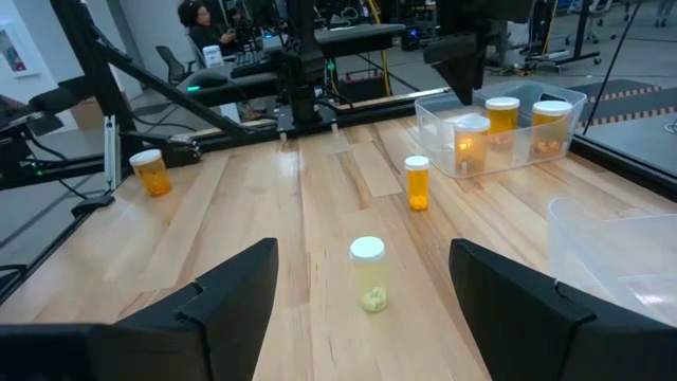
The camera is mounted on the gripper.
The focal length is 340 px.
What's the depth of point x=54, y=58 in this frame?
A: 7025 millimeters
B: 4009 millimeters
B
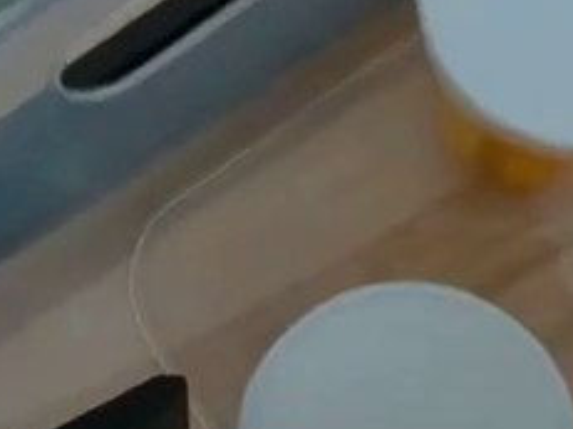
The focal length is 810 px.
What's the depth of point x=494, y=33 in this frame?
A: 98 millimeters
B: 53 millimeters
A
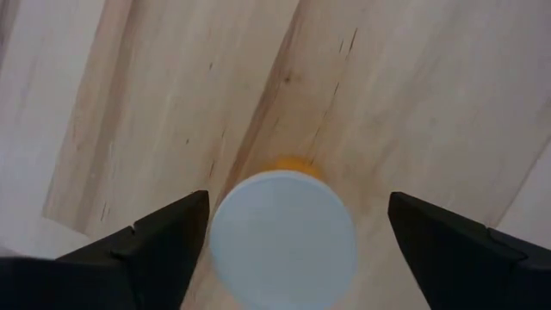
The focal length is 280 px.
What's the depth of point x=458, y=251 in this frame?
A: 72 millimeters
B: 139 millimeters
A
